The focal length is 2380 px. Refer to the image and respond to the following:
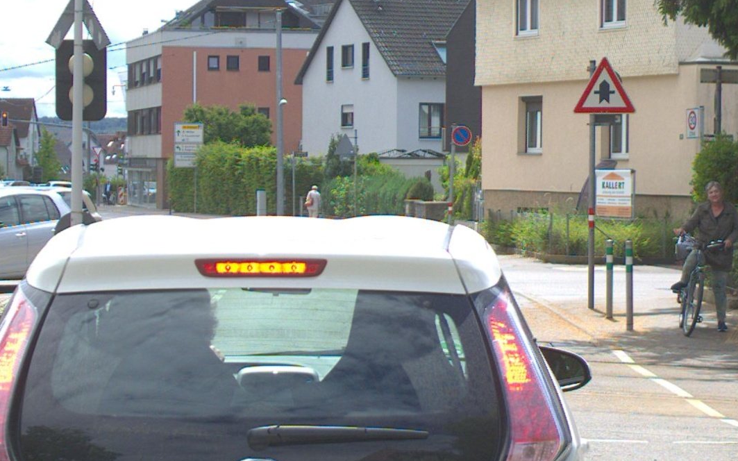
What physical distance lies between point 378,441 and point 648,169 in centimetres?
4540

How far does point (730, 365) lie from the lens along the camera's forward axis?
23.3 m

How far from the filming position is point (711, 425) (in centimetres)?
1752

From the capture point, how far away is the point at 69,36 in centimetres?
2972

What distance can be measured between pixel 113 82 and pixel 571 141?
1050 inches

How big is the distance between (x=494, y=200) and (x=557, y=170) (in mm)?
6307

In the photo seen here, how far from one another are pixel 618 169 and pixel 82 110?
2283 centimetres

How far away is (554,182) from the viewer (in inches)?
2216

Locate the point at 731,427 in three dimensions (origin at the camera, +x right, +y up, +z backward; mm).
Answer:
(2662, -1434, -17481)

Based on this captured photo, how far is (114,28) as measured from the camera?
98.0 ft

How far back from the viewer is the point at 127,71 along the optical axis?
1185 inches

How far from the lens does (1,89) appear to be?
73186 millimetres

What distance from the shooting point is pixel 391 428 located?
209 inches

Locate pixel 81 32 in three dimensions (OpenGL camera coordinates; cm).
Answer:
(-361, 246, -2986)

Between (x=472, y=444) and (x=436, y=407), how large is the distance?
12 centimetres

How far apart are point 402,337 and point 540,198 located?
2044 inches

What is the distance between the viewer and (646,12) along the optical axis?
52.2 meters

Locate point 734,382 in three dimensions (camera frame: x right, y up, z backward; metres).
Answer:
(3.34, -1.38, -21.72)
